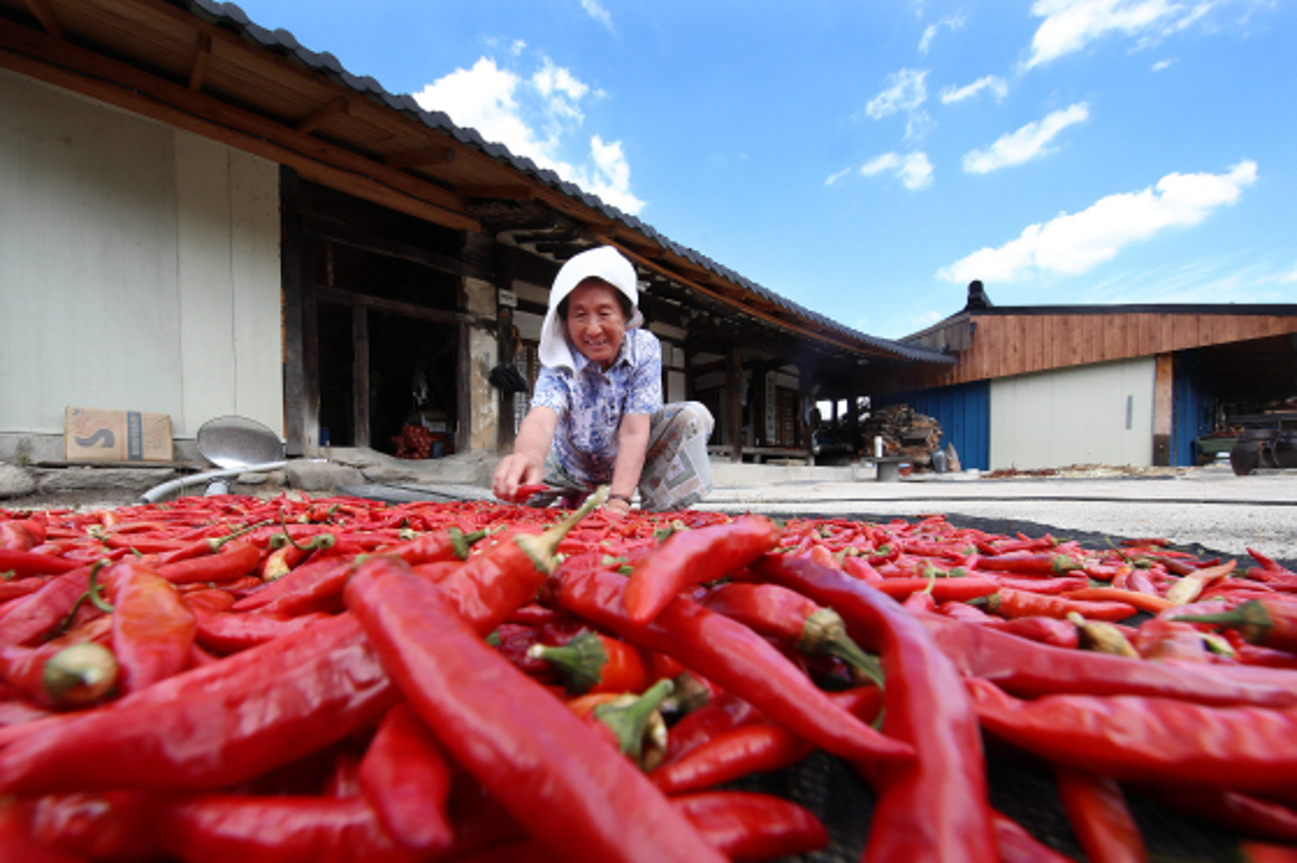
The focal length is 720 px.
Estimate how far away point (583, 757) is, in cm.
57.6
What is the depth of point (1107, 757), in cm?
61.8
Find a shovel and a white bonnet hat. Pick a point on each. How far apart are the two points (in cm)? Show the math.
Shovel: pixel (226, 455), depth ≈ 236.9 cm
White bonnet hat: pixel (564, 288), depth ≈ 167.2 cm
Difference in the image plane ≈ 117.4 cm
Depth difference = 236.9 − 167.2 = 69.7 cm
Total distance = √(difference in the image plane² + depth difference²) = √(117.4² + 69.7²) = 136.5 cm
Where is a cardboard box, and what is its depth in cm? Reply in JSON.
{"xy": [119, 434], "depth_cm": 233.0}
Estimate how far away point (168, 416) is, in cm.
244.1
